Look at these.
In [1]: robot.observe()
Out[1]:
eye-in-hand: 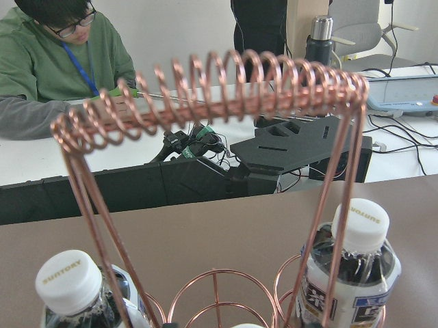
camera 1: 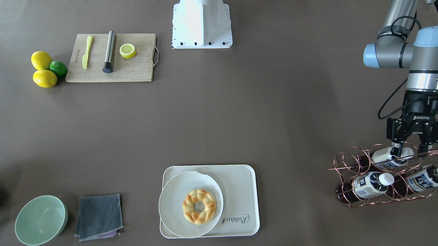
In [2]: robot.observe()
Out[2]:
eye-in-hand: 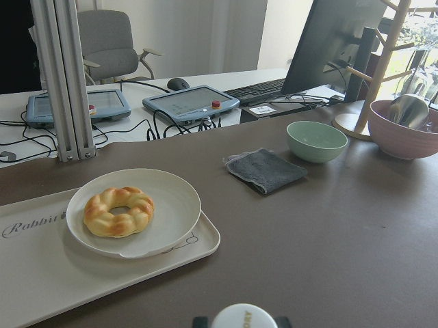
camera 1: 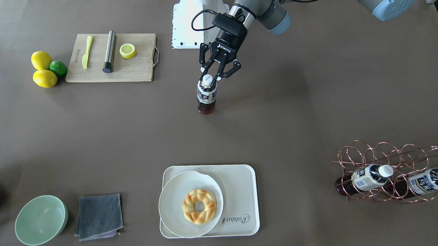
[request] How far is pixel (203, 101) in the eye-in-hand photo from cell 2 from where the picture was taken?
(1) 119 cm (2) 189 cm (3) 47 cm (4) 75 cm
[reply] 1
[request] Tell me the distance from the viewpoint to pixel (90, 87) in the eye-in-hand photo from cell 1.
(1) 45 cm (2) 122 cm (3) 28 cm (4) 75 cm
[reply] 2
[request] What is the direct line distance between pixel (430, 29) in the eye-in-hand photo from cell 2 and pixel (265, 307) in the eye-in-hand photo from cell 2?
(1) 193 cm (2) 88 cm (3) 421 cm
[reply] 2
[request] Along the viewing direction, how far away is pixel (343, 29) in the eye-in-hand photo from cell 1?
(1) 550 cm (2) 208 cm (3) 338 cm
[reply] 2
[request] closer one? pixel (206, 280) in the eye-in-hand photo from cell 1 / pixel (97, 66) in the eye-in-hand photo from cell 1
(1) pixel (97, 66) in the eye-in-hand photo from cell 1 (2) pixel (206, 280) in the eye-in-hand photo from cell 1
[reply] 2
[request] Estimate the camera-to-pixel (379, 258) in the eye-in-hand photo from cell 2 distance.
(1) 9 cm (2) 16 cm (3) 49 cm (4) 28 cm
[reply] 3
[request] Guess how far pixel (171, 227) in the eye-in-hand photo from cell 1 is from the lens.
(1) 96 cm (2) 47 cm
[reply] 2
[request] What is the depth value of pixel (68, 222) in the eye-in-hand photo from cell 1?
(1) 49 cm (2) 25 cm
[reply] 1
